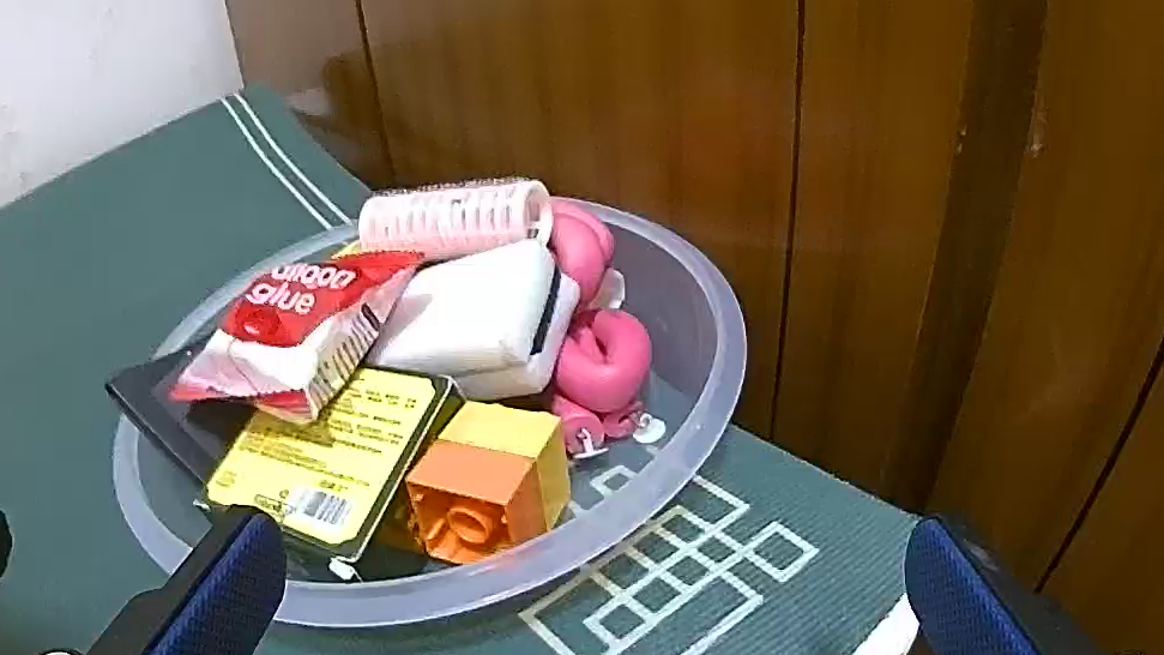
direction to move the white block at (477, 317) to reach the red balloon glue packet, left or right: left
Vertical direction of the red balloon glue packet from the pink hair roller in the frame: down
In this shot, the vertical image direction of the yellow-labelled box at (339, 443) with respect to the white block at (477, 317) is down.
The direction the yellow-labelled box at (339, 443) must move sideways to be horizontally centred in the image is right.
